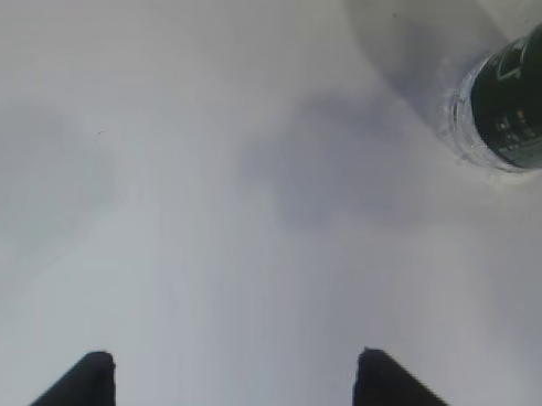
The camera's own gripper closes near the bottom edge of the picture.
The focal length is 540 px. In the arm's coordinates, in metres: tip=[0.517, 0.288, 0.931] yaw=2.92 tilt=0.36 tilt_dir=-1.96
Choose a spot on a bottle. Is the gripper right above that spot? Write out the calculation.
Bottle: at (512, 110)
Spot straight below the gripper: (212, 307)
Gap right in the picture ≈ 0.119 m
Gap up in the picture ≈ 0.086 m
Picture right, in the arm's axes = (cos(yaw), sin(yaw)) = (cos(2.92), sin(2.92)) = (-0.976, 0.220)
Picture up, in the arm's axes = (-sin(yaw), cos(yaw)) = (-0.220, -0.976)
Move = gap right × picture right + gap up × picture up = 0.119 × (-0.976, 0.220) + 0.086 × (-0.220, -0.976) = (-0.135, -0.058) m
Goal = tip + move = (0.517, 0.288) + (-0.135, -0.058) = (0.382, 0.230) m
Distance to move = √((-0.135)² + (-0.058)²) = 0.147 m
Lined up (within 0.02 m)? 0.147 ≥ 0.02, so no
